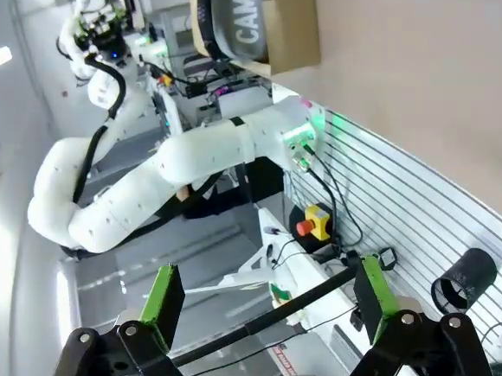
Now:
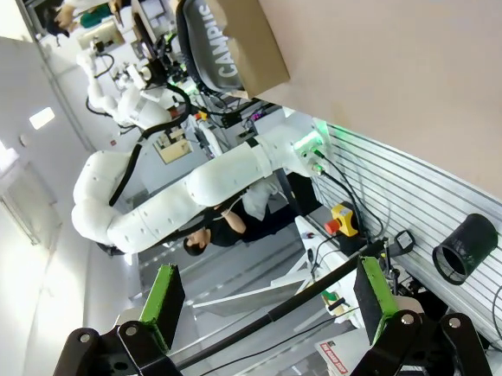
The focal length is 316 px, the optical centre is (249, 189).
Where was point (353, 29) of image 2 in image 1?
[444, 34]
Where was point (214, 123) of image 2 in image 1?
[177, 90]
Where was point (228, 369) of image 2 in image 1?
hidden
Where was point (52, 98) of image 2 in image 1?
[12, 39]
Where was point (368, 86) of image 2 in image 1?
[437, 99]
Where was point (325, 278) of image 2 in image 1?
[311, 292]
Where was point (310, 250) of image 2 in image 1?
[270, 245]
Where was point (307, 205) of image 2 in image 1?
[260, 193]
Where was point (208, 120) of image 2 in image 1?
[170, 86]
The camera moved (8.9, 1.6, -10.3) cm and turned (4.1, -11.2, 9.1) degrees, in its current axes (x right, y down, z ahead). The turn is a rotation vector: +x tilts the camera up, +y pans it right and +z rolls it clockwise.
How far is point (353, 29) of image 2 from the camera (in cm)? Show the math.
Same point in image 1: (444, 34)
Lens distortion: too large to triangulate
Estimated depth: about 31.3 cm
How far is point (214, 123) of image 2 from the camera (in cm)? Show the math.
Same point in image 1: (177, 90)
Lens distortion: too large to triangulate
Estimated depth: about 242.6 cm
